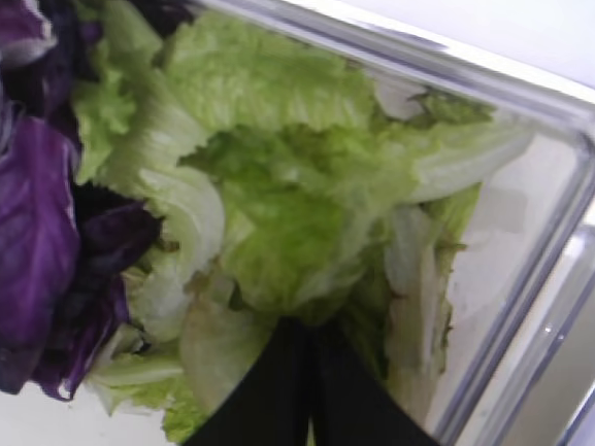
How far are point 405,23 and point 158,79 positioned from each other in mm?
66

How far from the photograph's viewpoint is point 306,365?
0.103 m

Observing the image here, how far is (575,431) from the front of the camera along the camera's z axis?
16.3 centimetres

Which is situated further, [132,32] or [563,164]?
[563,164]

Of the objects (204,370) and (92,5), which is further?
(204,370)

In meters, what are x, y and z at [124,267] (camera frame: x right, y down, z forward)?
(-0.047, 0.012, 0.139)

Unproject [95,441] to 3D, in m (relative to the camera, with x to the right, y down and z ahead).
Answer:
(-0.075, 0.081, 0.192)

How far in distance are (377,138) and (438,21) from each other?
0.044 m

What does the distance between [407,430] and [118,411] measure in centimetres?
14.5

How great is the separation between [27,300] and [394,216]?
0.097 metres

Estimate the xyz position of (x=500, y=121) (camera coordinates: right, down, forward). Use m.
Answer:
(0.045, -0.023, 0.111)

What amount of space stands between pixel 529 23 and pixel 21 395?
0.681 feet

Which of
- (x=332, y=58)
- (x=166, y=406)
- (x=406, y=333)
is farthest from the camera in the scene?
(x=166, y=406)

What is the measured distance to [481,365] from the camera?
160 millimetres

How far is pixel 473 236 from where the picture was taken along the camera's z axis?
0.148m

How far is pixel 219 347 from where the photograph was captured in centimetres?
12.2

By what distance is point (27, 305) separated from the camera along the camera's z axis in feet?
0.444

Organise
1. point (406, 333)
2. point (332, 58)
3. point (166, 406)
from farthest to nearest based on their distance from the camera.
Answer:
point (166, 406), point (406, 333), point (332, 58)

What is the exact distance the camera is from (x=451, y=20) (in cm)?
13.1

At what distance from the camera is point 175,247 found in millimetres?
132

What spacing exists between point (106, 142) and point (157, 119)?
0.040 feet

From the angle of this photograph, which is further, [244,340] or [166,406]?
[166,406]

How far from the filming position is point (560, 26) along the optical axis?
12.7 centimetres
